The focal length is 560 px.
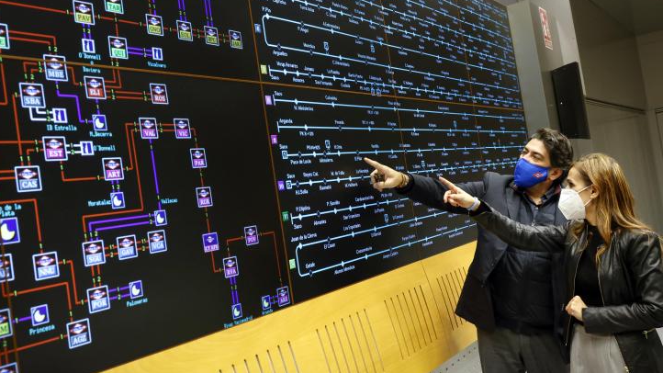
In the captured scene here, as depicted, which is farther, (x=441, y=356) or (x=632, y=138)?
(x=632, y=138)

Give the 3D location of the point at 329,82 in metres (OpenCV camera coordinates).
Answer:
(-0.01, -0.53, 2.84)

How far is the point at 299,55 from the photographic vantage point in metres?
2.67

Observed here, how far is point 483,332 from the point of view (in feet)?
10.0

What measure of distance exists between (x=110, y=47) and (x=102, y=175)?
1.44ft

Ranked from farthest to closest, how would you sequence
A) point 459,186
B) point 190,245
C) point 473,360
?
point 473,360
point 459,186
point 190,245

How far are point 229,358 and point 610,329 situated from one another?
1513 mm

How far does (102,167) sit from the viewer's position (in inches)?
68.9

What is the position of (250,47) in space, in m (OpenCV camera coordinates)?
(-0.35, -0.60, 2.39)

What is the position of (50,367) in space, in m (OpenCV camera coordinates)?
(-0.79, 0.51, 1.55)

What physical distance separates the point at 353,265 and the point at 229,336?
893mm

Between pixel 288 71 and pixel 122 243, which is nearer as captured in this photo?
pixel 122 243

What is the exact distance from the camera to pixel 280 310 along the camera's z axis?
2.33 meters

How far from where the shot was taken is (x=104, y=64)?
180 centimetres

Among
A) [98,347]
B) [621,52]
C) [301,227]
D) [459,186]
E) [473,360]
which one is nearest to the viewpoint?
[98,347]

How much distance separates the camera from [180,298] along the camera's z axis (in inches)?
75.6

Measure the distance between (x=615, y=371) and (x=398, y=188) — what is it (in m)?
1.22

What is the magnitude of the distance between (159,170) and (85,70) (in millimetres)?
405

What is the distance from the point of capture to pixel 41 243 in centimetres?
157

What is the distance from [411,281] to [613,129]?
5481 mm

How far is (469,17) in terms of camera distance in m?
4.50

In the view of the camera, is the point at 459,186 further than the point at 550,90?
No

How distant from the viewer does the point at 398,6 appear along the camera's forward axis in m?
3.57
